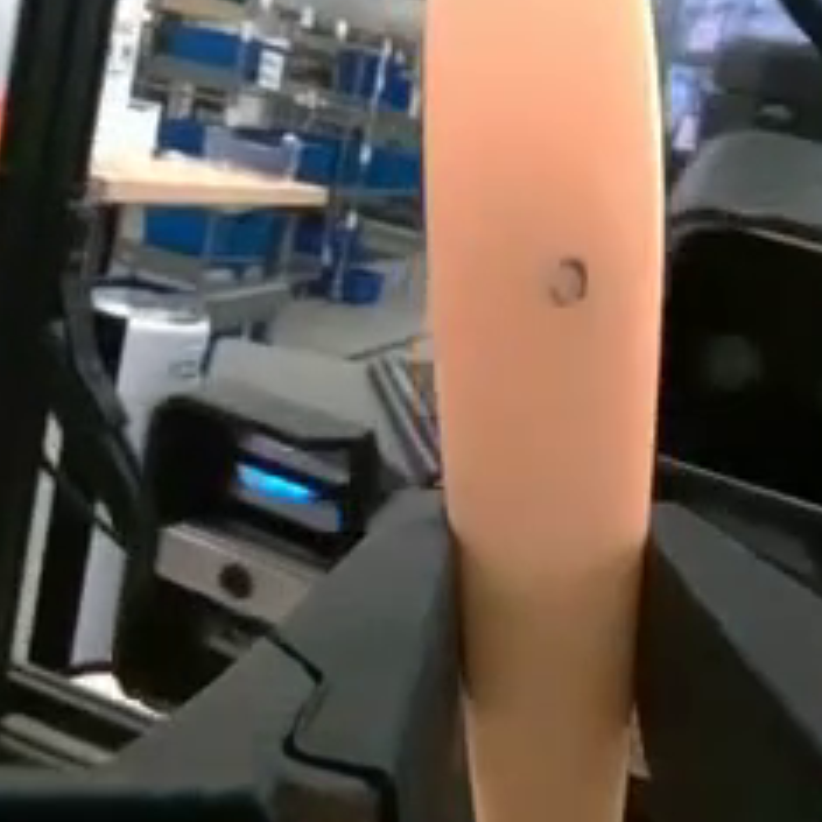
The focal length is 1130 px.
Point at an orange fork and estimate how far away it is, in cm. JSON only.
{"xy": [543, 316], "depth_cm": 9.2}
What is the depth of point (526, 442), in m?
0.094
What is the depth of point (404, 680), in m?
0.070
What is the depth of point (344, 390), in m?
1.269
